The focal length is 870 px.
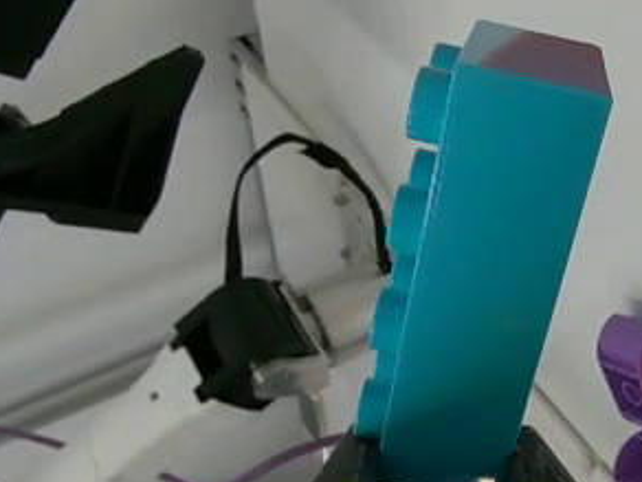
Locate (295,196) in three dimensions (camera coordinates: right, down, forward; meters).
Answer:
(-0.021, -0.041, 0.847)

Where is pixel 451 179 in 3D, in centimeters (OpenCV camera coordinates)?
(1.7, -0.8, 11.1)

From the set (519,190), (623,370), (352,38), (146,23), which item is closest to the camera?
(519,190)

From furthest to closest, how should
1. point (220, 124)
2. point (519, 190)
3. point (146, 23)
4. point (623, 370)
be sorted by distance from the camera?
1. point (220, 124)
2. point (146, 23)
3. point (623, 370)
4. point (519, 190)

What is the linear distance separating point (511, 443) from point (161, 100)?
308mm

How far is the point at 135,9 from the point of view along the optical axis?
0.828m

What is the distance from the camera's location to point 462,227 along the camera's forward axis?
0.372 ft

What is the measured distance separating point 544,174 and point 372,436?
0.047 meters

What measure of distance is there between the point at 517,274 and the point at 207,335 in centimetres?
51.7

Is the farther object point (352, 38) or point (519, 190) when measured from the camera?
point (352, 38)

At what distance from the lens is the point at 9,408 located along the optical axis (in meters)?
0.981

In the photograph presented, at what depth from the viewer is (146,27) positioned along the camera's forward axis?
84.2 centimetres

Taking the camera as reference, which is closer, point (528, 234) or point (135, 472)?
point (528, 234)

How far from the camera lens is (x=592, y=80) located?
4.25 inches

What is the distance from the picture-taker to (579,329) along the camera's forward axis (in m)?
0.456

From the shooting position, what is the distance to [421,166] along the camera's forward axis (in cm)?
11.6

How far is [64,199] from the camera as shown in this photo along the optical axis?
1.291 feet

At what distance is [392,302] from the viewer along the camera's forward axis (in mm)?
124

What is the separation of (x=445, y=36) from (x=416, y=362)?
0.382 metres

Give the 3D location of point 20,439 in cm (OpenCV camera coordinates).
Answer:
(-31.1, 21.0, 95.3)

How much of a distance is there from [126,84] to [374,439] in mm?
292

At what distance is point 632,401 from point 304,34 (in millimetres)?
409

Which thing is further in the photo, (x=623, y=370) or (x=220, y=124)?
(x=220, y=124)
